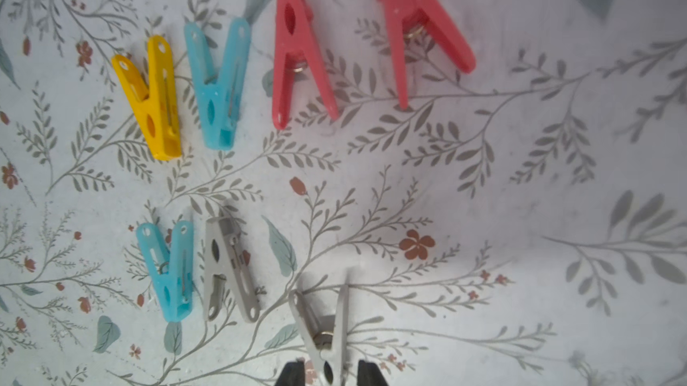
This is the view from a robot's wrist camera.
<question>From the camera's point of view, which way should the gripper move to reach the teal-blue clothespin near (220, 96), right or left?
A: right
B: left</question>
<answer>B</answer>
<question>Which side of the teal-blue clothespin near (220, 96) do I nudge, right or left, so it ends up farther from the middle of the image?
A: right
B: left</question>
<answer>A</answer>
